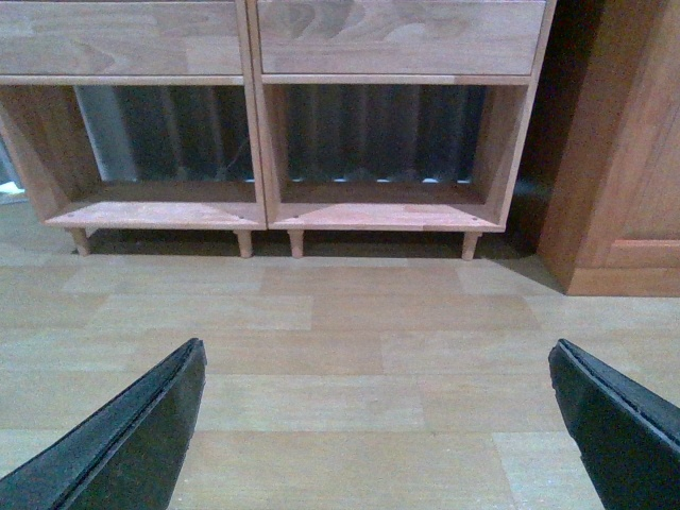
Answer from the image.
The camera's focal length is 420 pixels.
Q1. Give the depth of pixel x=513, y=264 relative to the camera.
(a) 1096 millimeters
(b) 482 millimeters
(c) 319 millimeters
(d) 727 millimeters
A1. (a) 1096 millimeters

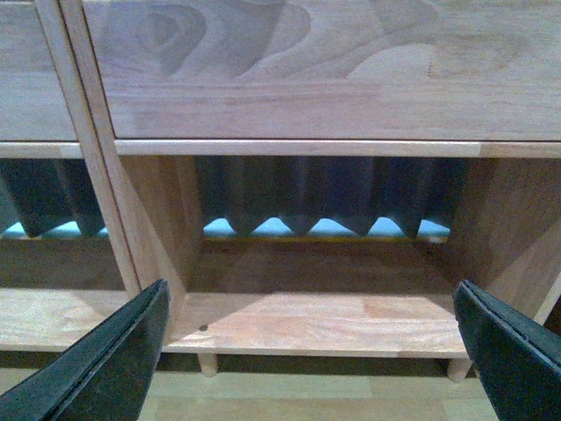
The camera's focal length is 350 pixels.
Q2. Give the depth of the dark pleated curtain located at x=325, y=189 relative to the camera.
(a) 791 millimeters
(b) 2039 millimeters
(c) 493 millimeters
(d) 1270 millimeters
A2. (a) 791 millimeters

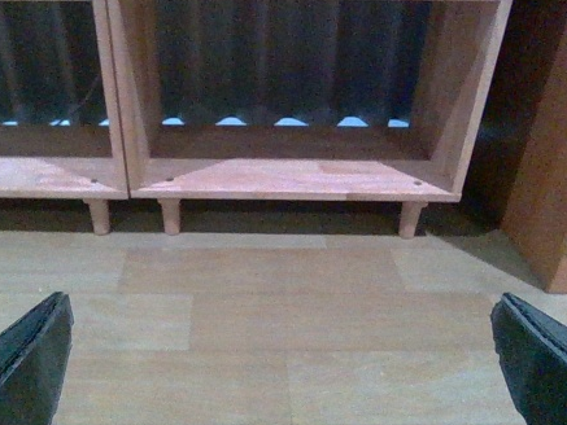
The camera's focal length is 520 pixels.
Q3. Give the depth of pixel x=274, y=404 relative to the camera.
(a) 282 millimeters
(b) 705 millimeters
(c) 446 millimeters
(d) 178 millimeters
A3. (b) 705 millimeters

